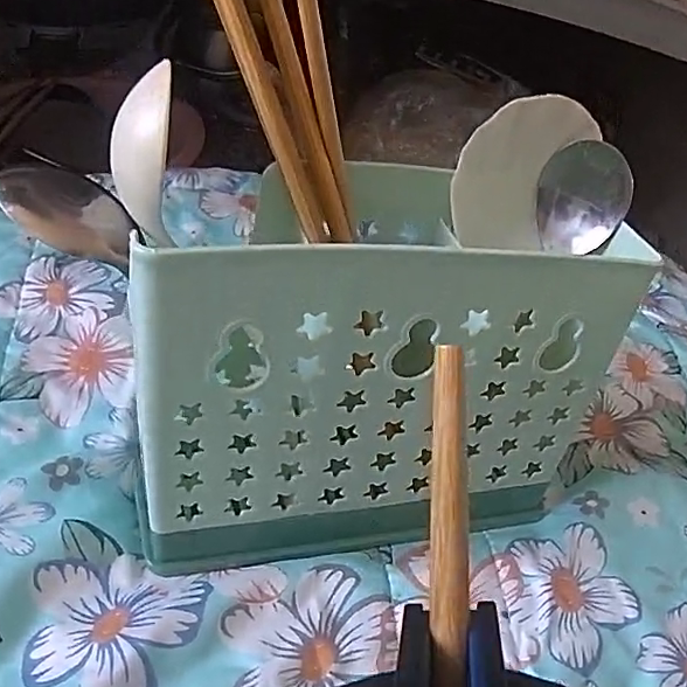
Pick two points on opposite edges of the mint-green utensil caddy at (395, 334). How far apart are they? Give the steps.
Actual span ≈ 15.3 cm
Opposite edges: (386, 165), (408, 540)
Span in the image = √((408 - 386)² + (540 - 165)²) = 376 px
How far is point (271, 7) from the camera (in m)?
0.199
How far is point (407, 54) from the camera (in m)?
0.614
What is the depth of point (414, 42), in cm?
62.5
